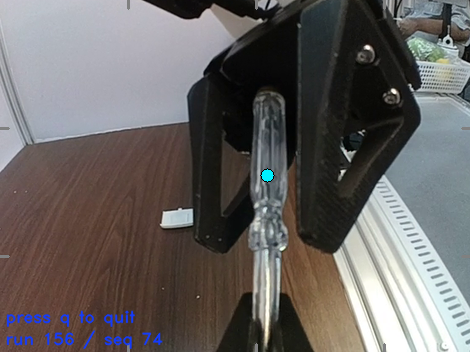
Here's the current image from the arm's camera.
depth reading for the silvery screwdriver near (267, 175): 0.09 m
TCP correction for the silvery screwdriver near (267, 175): right by 0.00 m; up by 0.04 m
